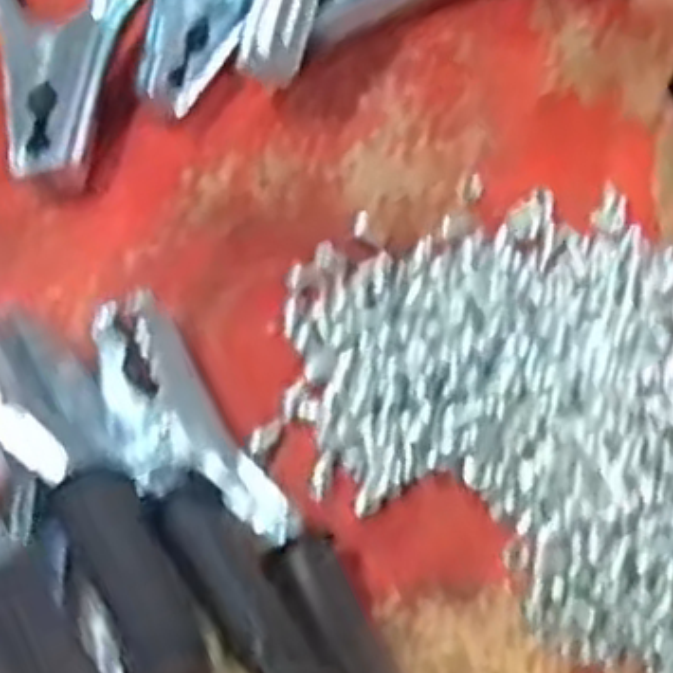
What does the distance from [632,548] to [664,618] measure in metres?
0.02

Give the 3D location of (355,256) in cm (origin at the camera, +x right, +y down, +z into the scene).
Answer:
(0.6, -2.6, 40.1)

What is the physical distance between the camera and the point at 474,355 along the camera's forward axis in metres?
0.37

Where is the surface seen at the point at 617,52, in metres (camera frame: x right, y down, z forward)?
(0.103, -0.104, 0.452)

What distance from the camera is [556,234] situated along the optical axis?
0.41 m

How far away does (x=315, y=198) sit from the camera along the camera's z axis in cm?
41.5

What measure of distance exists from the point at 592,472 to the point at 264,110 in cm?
16.5

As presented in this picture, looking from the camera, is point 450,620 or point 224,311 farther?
point 224,311

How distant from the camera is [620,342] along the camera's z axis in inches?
14.98

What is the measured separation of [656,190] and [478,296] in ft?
0.27

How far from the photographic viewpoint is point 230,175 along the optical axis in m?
0.42

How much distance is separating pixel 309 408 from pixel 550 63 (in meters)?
0.17

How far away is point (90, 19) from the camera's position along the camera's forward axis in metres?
0.42

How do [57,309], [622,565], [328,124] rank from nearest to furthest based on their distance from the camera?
[622,565], [57,309], [328,124]

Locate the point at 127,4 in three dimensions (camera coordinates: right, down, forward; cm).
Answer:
(-7.0, -11.1, 41.9)

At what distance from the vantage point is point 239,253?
40.5cm

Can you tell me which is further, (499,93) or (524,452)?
(499,93)

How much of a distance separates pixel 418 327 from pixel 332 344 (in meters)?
0.03

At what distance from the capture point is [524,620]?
356mm

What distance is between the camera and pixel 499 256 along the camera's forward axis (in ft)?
1.30

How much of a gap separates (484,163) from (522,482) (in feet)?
0.39

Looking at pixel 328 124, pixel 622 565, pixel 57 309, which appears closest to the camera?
pixel 622 565
